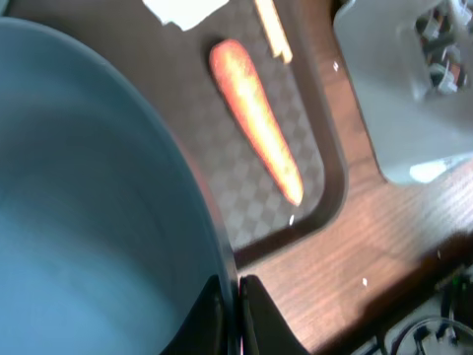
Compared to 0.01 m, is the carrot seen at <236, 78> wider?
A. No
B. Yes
B. Yes
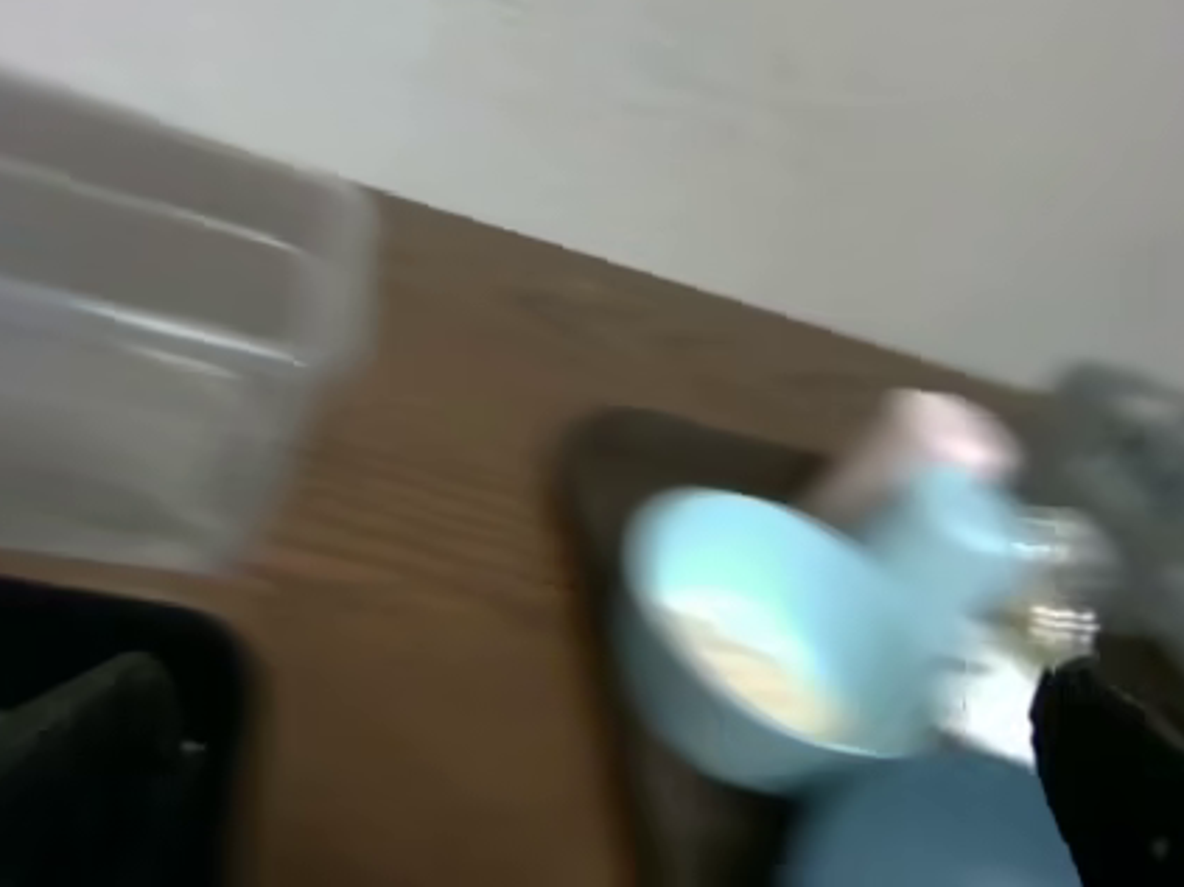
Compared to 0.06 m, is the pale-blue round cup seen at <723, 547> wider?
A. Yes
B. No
A. Yes
